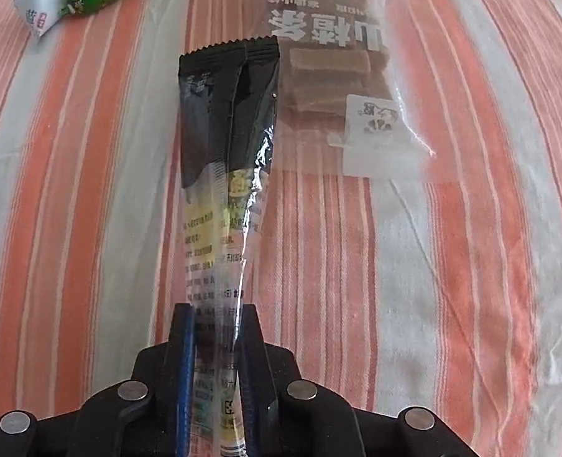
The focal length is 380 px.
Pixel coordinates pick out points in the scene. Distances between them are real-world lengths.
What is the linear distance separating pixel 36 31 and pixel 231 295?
0.191m

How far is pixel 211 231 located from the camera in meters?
0.106

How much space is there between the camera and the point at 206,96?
0.370 feet

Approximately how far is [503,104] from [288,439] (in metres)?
0.188

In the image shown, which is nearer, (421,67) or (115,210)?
(115,210)

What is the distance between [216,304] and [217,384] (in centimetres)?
2.3

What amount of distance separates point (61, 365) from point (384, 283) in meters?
0.133

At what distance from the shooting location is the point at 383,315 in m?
0.141

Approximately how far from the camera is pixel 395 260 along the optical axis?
0.147m

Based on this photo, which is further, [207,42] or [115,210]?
[207,42]

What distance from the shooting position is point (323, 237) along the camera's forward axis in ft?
0.487

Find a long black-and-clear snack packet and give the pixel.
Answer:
(224, 154)

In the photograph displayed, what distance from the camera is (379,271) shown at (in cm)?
14.6

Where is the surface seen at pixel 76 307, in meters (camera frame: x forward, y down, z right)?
(0.137, 0.033, -0.082)

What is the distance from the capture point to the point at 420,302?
14.2cm

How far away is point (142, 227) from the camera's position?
14.8 centimetres

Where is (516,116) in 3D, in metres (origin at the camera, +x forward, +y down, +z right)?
(0.170, -0.056, 0.129)
